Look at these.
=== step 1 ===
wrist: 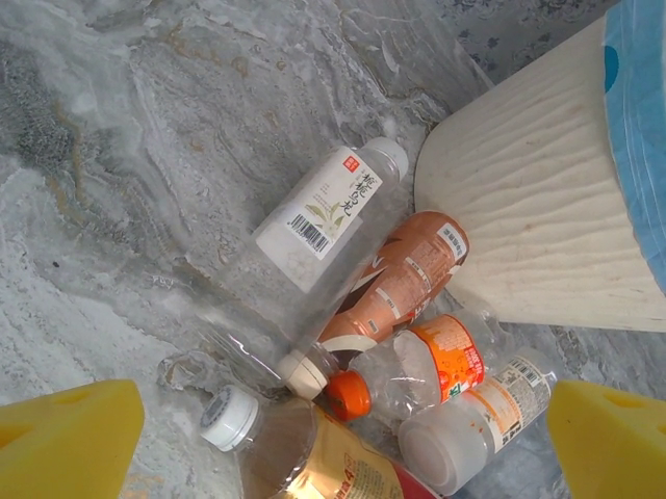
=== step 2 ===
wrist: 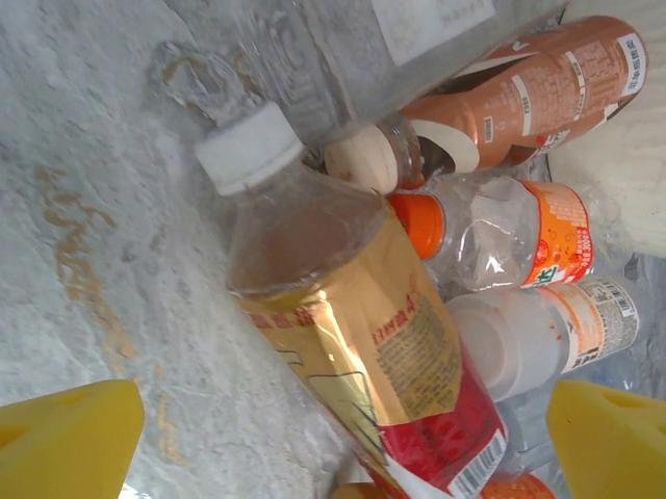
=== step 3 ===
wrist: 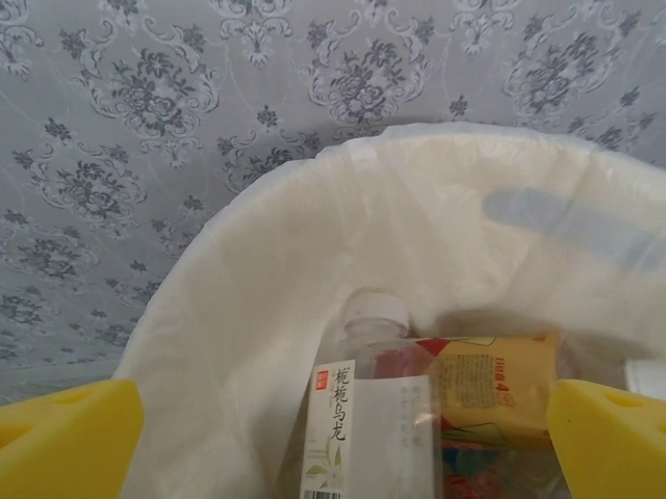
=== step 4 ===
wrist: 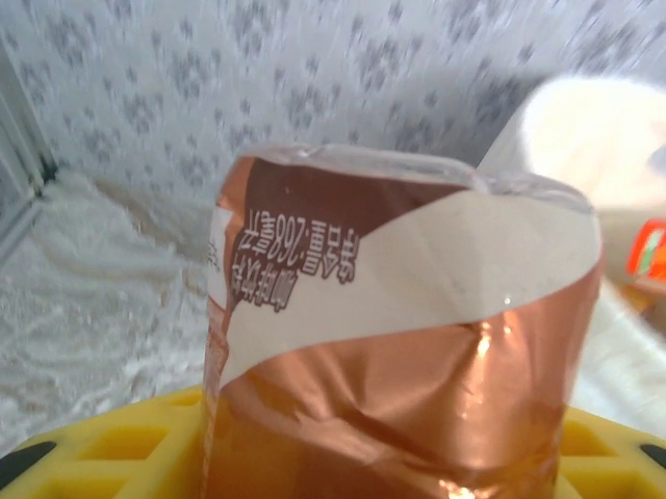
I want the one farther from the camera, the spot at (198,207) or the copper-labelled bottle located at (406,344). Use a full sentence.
Of the spot at (198,207) and the copper-labelled bottle located at (406,344), the more distant from the viewpoint is the spot at (198,207).
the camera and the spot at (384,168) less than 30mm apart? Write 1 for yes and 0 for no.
0
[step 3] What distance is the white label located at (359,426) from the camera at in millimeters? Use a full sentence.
The estimated depth of the white label located at (359,426) from the camera is 215mm.
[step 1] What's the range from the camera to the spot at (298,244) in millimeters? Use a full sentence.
The spot at (298,244) sits 245mm from the camera.
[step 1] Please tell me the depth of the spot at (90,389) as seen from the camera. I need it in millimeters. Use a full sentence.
Looking through the camera, the spot at (90,389) is about 83mm away.
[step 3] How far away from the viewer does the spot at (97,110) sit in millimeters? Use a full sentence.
Looking through the camera, the spot at (97,110) is about 218mm away.
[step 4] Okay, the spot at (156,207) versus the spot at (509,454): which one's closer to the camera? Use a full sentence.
Between the spot at (156,207) and the spot at (509,454), the one more in the foreground is the spot at (509,454).
